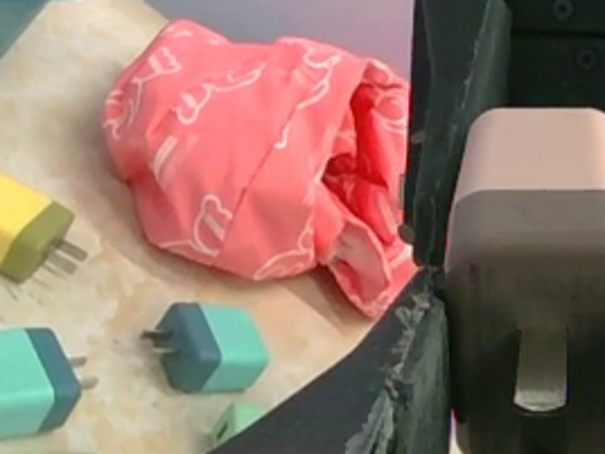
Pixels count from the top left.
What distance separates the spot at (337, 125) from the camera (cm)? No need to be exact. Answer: 59
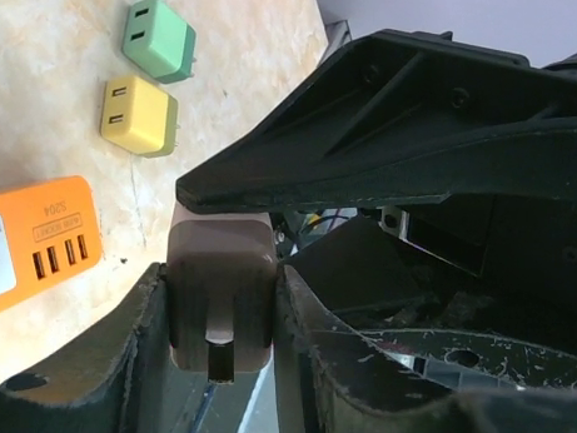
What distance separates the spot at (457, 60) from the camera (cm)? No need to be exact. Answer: 15
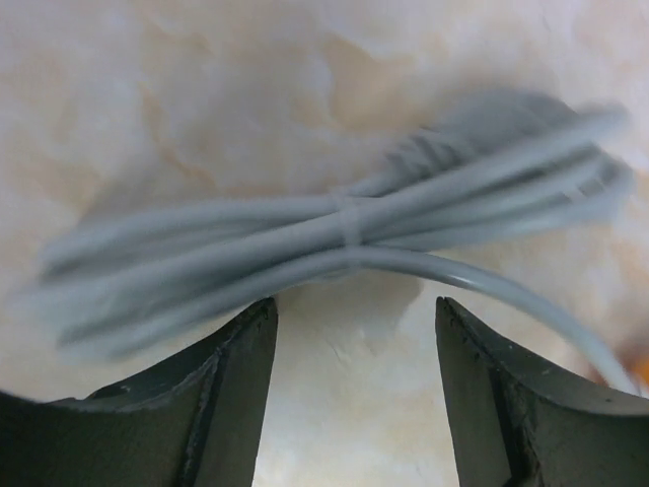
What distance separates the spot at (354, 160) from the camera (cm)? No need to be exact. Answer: 15
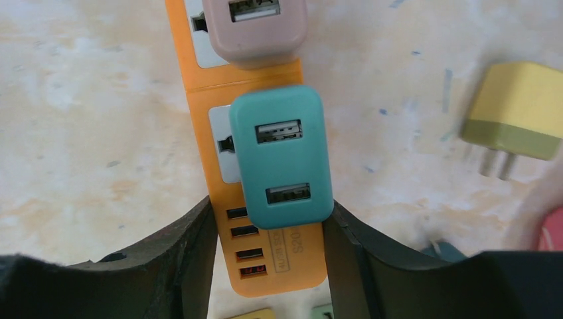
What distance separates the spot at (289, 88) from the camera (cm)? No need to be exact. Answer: 7
